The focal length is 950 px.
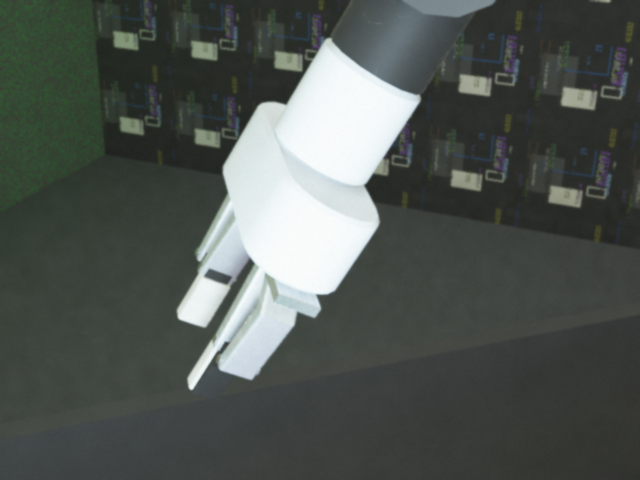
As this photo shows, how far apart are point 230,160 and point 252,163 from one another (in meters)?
0.031

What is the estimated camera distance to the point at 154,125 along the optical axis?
3911 mm

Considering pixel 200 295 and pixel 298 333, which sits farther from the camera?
pixel 298 333

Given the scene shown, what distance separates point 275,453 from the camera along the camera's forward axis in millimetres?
793

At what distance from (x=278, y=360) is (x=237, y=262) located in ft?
7.061

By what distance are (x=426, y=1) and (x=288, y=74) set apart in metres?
3.237

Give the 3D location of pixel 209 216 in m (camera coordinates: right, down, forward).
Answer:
(-0.406, -0.086, 3.506)

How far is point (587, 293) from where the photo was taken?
301.9 centimetres

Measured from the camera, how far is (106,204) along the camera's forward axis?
3588 mm

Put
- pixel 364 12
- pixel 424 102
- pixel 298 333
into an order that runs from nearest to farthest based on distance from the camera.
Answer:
1. pixel 364 12
2. pixel 298 333
3. pixel 424 102

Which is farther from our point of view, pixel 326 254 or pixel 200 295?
pixel 200 295

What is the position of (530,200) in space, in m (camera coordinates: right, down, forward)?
(0.751, -0.141, 3.404)

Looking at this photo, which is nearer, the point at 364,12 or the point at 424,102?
the point at 364,12

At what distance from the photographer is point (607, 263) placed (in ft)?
10.544

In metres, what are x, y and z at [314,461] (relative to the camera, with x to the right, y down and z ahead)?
(-0.005, 0.188, 0.812)

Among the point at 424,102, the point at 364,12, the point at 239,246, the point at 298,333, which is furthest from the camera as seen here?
the point at 424,102

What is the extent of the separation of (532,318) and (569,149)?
2.346 ft

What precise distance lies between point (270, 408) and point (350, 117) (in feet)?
1.327

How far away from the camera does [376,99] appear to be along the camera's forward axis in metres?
0.415

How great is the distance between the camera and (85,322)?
2802 mm

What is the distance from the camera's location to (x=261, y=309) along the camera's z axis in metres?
0.428

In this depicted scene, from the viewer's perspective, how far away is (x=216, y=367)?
46.1 cm

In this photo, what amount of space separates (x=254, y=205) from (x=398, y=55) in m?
0.093
